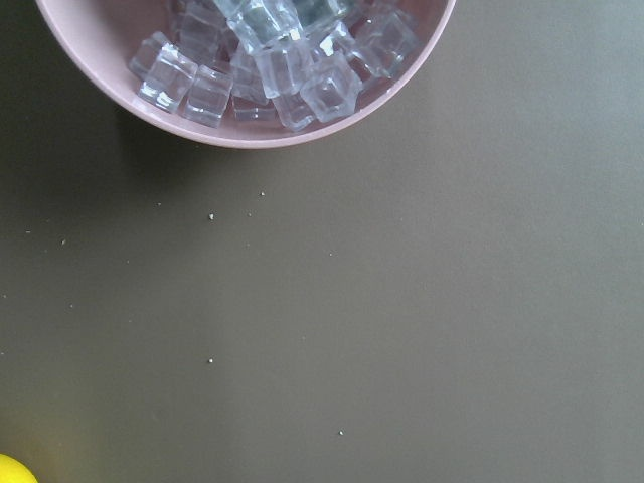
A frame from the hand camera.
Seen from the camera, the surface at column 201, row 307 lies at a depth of 319 mm.
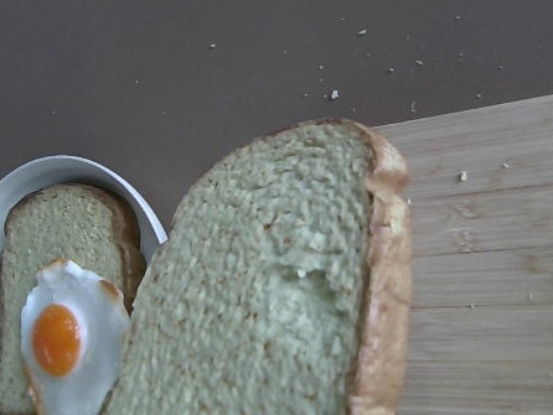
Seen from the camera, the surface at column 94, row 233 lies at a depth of 345 mm.
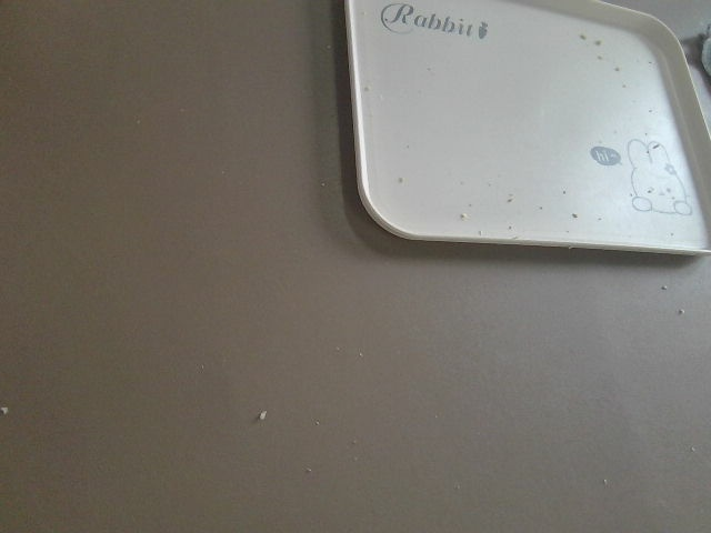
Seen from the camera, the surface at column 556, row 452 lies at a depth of 302 mm.
